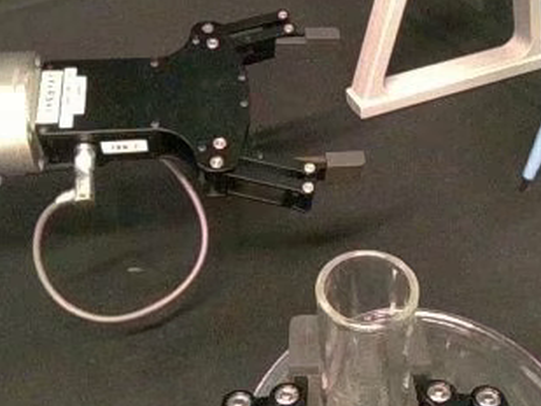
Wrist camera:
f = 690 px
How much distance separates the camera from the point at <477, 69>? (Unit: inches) 20.2 in.
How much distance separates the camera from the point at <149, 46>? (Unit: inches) 23.1 in.
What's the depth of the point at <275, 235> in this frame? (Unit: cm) 41.4 cm.
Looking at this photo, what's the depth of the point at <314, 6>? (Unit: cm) 62.2 cm.
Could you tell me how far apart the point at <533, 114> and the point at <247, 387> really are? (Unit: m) 0.289 m.
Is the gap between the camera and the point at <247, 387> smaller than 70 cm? Yes.
